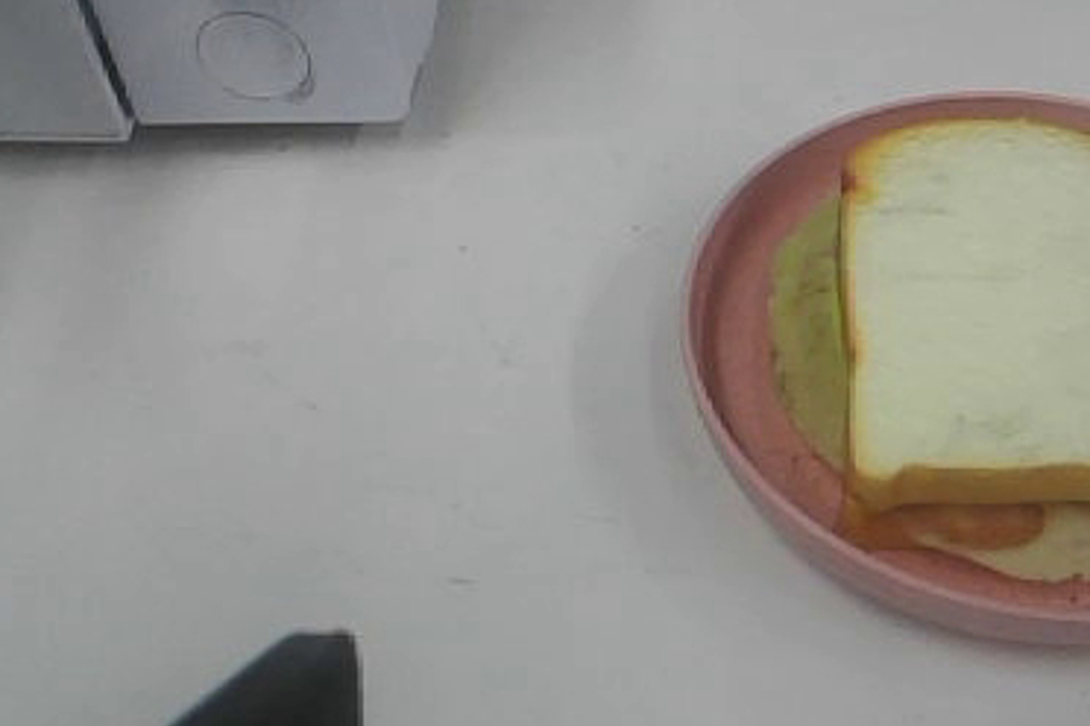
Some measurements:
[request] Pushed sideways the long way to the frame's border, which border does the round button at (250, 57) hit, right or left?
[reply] right
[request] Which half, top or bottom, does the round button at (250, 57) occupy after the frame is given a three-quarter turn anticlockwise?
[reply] top
